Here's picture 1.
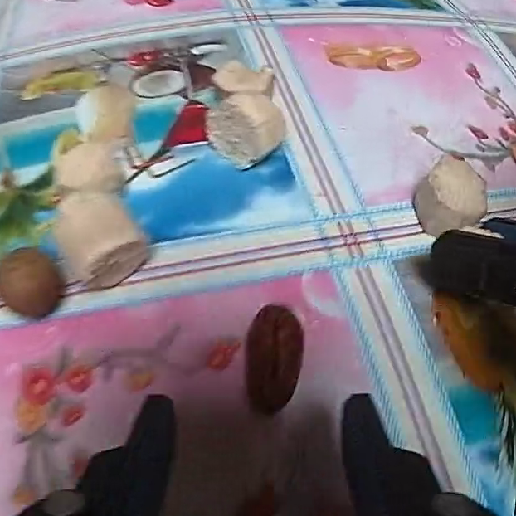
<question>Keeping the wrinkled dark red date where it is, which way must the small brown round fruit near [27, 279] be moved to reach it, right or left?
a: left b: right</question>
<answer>b</answer>
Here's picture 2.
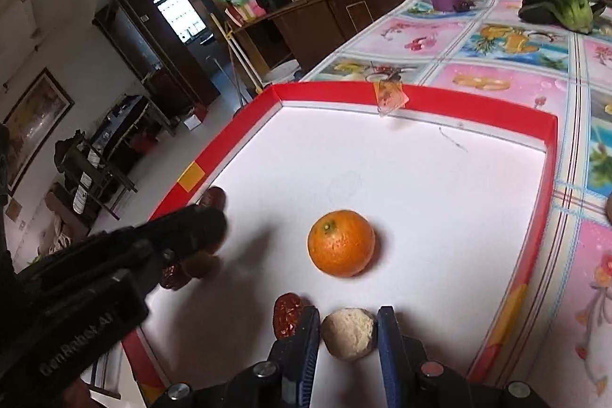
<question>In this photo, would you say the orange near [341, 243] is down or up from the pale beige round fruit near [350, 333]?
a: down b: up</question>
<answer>b</answer>
